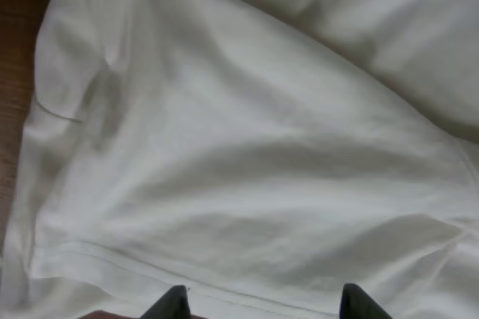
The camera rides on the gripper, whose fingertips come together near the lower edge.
* **forward gripper travel left to the layered white cloth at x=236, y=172 (cm):** 8.6
* **the layered white cloth left-right relation to gripper:** left
